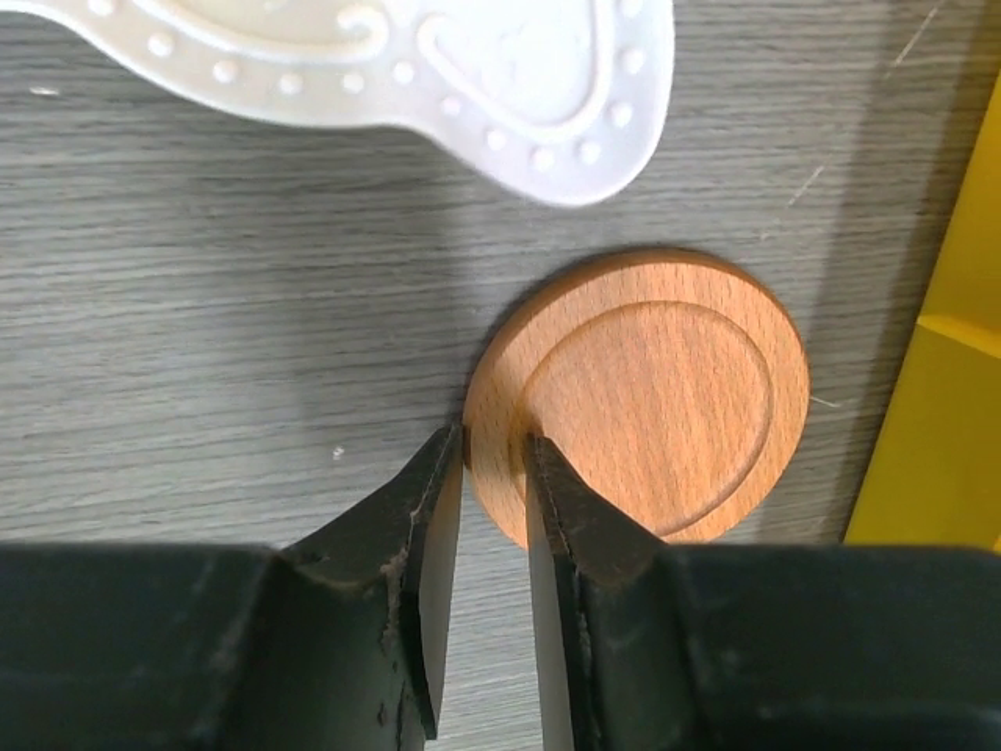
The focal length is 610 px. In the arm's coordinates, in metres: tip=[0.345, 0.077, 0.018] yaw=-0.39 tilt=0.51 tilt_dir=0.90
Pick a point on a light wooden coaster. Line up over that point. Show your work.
Light wooden coaster: at (651, 391)
Going straight down, the gripper lands at: (491, 448)
Offset right in the image ~ 0.039 m
Offset up in the image ~ 0.013 m
Image right, in the arm's axes = (cos(yaw), sin(yaw)) = (cos(-0.39), sin(-0.39)) = (0.925, -0.380)
Image up, in the arm's axes = (-sin(yaw), cos(yaw)) = (0.380, 0.925)
Move = offset right * image right + offset up * image up = 0.039 * (0.925, -0.380) + 0.013 * (0.380, 0.925) = (0.041, -0.003) m
Goal = tip + move = (0.345, 0.077) + (0.041, -0.003) = (0.386, 0.074) m
Length of the move = sqrt(0.041**2 + (-0.003)**2) = 0.041 m
Lined up before moving (within 0.02 m)? 0.041 >= 0.02, so no
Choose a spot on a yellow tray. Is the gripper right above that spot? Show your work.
Yellow tray: at (939, 424)
Going straight down, the gripper lands at: (491, 448)
Offset right in the image ~ 0.110 m
Offset up in the image ~ 0.005 m
Image right, in the arm's axes = (cos(yaw), sin(yaw)) = (cos(-0.39), sin(-0.39)) = (0.925, -0.380)
Image up, in the arm's axes = (-sin(yaw), cos(yaw)) = (0.380, 0.925)
Move = offset right * image right + offset up * image up = 0.110 * (0.925, -0.380) + 0.005 * (0.380, 0.925) = (0.104, -0.037) m
Goal = tip + move = (0.345, 0.077) + (0.104, -0.037) = (0.449, 0.040) m
Length of the move = sqrt(0.104**2 + (-0.037)**2) = 0.110 m
Lined up (within 0.02 m)? 0.110 >= 0.02, so no
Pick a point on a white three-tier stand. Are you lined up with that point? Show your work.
White three-tier stand: at (516, 79)
Going straight down, the gripper lands at: (491, 448)
Offset right in the image ~ 0.006 m
Offset up in the image ~ 0.081 m
Image right, in the arm's axes = (cos(yaw), sin(yaw)) = (cos(-0.39), sin(-0.39)) = (0.925, -0.380)
Image up, in the arm's axes = (-sin(yaw), cos(yaw)) = (0.380, 0.925)
Move = offset right * image right + offset up * image up = 0.006 * (0.925, -0.380) + 0.081 * (0.380, 0.925) = (0.036, 0.073) m
Goal = tip + move = (0.345, 0.077) + (0.036, 0.073) = (0.381, 0.150) m
Length of the move = sqrt(0.036**2 + 0.073**2) = 0.081 m
Lined up (within 0.02 m)? 0.081 >= 0.02, so no
